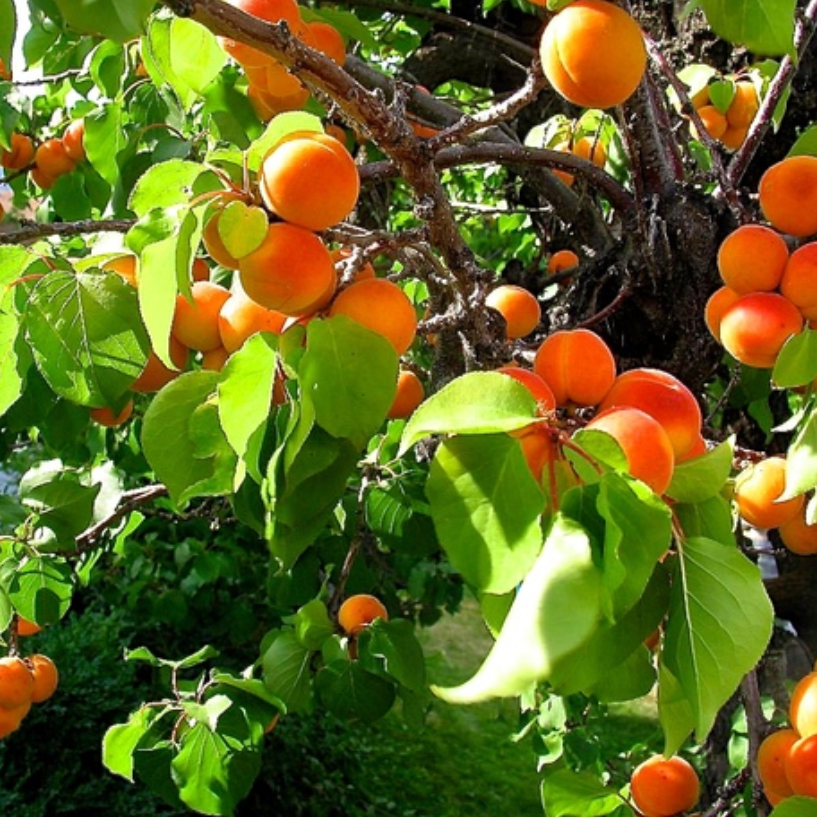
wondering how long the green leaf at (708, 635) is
3.0in

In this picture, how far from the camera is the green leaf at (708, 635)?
20.9in

